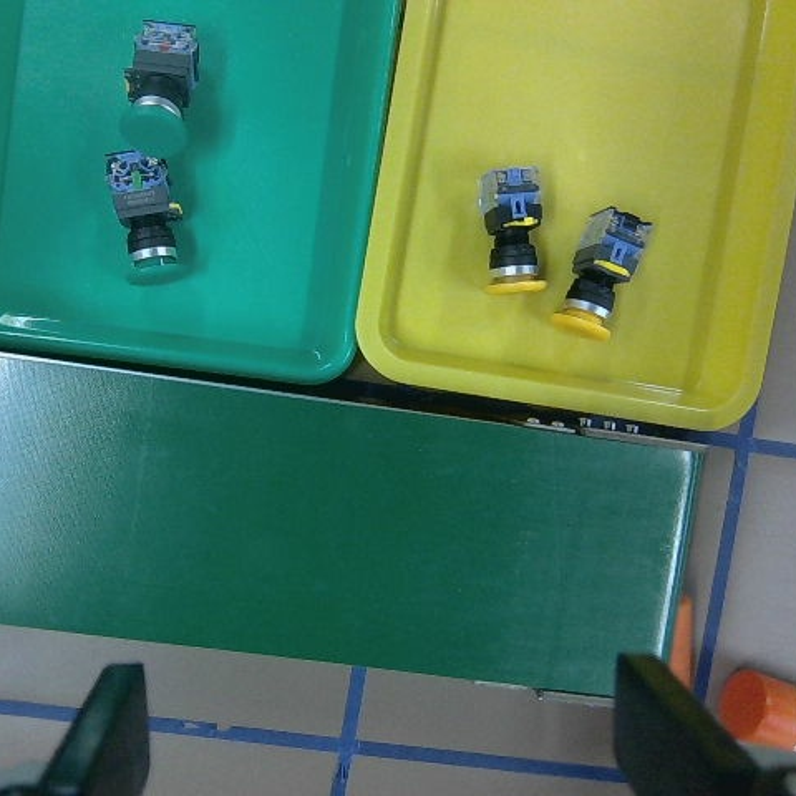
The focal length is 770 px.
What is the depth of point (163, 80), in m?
0.446
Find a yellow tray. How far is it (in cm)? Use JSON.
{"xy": [664, 111], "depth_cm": 50.8}
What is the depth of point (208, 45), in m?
0.489
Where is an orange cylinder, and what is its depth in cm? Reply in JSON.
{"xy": [766, 712], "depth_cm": 50.0}
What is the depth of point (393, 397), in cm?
51.0
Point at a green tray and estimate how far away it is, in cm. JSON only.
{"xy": [272, 174], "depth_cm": 49.5}
